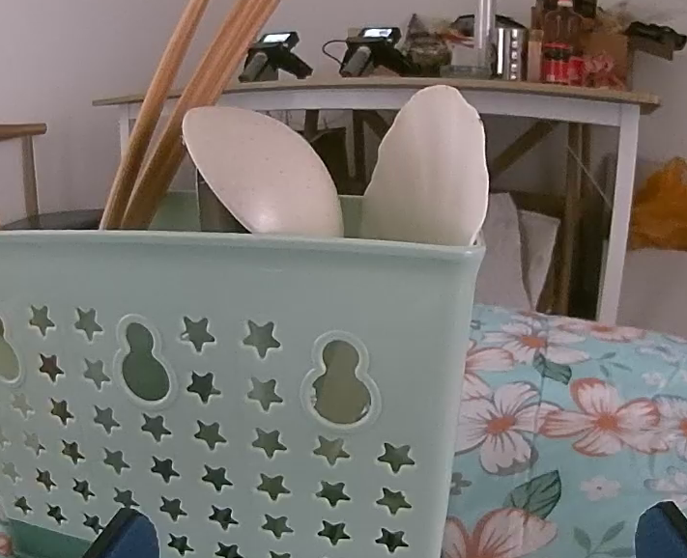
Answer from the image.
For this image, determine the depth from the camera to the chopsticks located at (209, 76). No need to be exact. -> 198 millimetres
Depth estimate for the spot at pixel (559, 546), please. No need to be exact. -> 207 millimetres
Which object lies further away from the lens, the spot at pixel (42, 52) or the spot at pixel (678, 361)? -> The spot at pixel (42, 52)
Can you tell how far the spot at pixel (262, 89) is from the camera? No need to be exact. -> 1125 millimetres
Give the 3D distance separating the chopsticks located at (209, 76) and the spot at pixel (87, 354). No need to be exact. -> 102 millimetres
